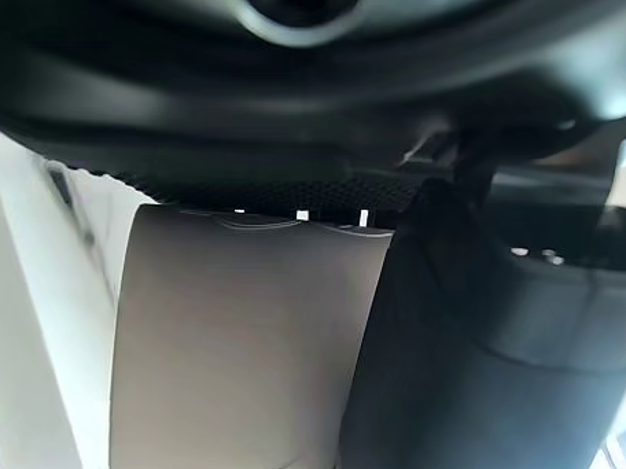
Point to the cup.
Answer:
(236,351)

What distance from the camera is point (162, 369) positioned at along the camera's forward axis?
8.7cm

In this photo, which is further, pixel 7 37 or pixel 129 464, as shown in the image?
pixel 129 464

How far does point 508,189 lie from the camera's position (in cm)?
5.4

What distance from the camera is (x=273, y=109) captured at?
52 mm

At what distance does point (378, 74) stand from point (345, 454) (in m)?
0.068

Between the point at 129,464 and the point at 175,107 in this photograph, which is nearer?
the point at 175,107

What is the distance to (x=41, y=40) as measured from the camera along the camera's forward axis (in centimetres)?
4.7

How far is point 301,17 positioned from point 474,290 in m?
0.037

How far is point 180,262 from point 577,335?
0.075 metres

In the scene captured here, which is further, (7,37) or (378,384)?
(378,384)

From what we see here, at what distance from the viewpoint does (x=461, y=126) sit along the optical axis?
5.4 cm

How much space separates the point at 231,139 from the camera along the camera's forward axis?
5.6cm

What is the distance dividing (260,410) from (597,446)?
0.202 feet

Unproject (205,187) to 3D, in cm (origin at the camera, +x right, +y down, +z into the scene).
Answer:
(-2.1, -0.9, 8.3)

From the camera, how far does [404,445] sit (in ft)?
0.202

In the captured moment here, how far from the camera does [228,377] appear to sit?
0.088m

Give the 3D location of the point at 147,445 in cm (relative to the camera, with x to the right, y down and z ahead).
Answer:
(-3.6, 4.6, 8.6)
